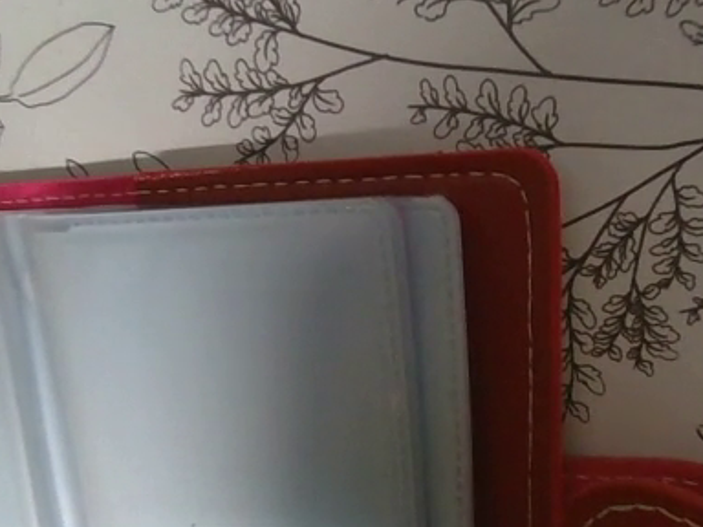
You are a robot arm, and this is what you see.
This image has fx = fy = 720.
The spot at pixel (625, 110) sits 8.8 cm from the camera.
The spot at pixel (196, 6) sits 10.1 cm from the camera.
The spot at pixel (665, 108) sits 8.6 cm from the camera.
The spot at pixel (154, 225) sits 10.0 cm from the camera.
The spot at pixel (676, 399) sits 9.1 cm from the camera.
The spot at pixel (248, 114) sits 10.1 cm from the camera.
